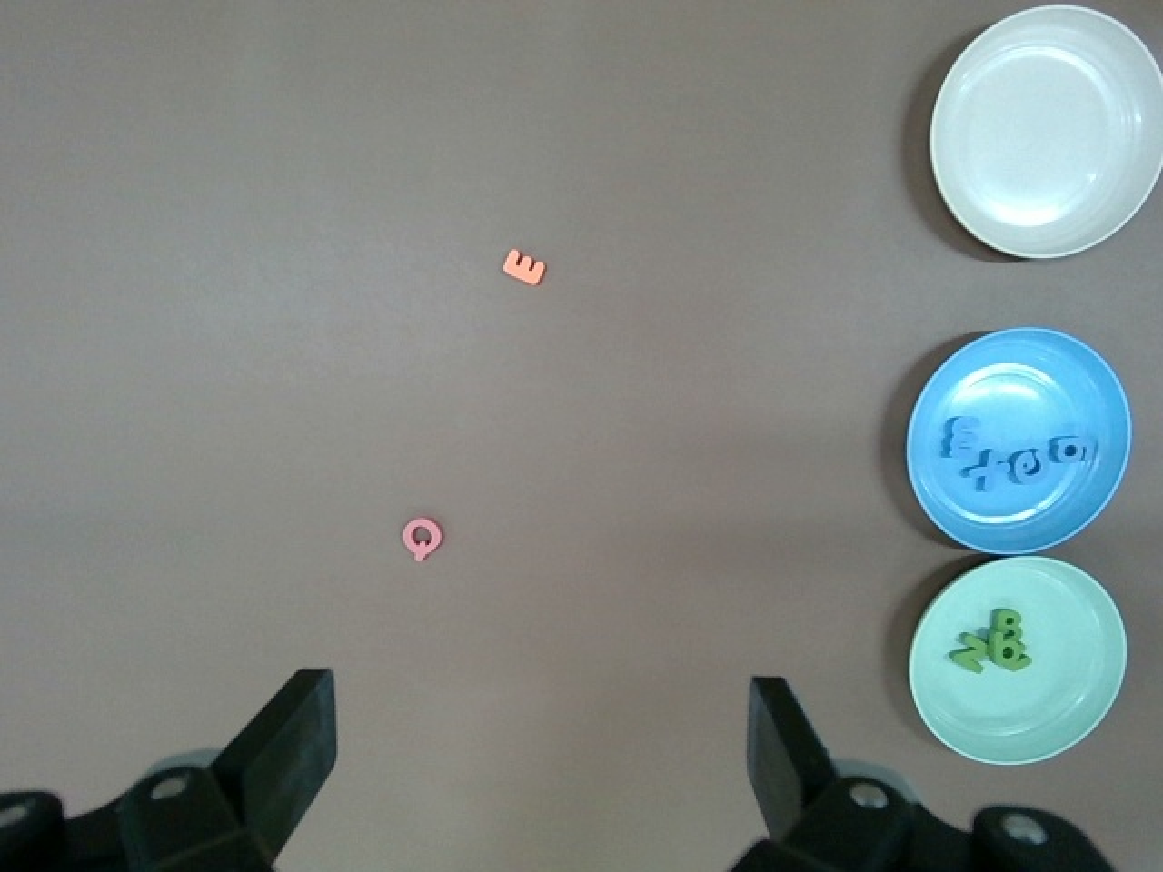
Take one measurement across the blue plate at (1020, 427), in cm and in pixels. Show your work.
Actual span ≈ 19.5 cm
Edges: (1019, 329), (1019, 553)
Apparent span = 553 - 329 = 224 px
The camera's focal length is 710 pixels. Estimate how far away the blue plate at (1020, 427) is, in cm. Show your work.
Distance from the camera = focal length × actual span / apparent span = 710 × 19.5 / 224 = 61.8 cm
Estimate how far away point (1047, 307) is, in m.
0.615
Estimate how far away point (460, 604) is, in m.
0.637
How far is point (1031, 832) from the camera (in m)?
0.094
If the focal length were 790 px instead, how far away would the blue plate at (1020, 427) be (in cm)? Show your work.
Distance from the camera = focal length × actual span / apparent span = 790 × 19.5 / 224 = 68.8 cm
